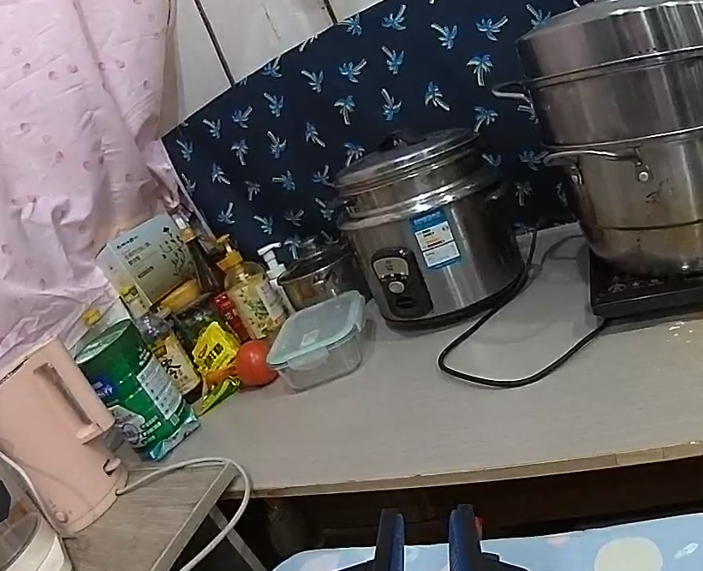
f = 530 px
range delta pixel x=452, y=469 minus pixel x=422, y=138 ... -0.27 m.
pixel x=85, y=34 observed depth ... 0.94 m.
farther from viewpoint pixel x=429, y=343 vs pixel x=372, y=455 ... Pixel x=429, y=343.
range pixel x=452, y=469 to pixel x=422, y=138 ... 0.48 m.
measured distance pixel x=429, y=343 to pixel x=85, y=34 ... 0.96 m.
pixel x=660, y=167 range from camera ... 0.47 m.
